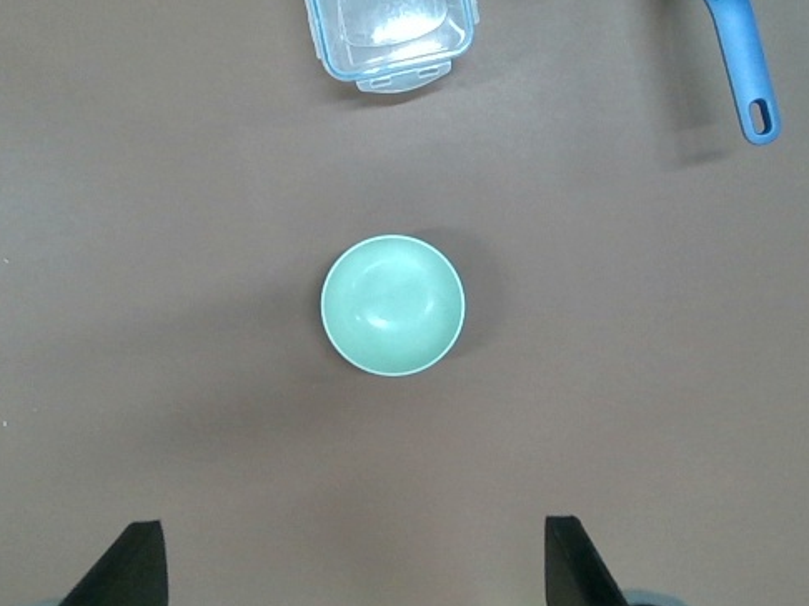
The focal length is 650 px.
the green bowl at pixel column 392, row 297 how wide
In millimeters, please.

138 mm

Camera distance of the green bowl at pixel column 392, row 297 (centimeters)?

64.0 cm

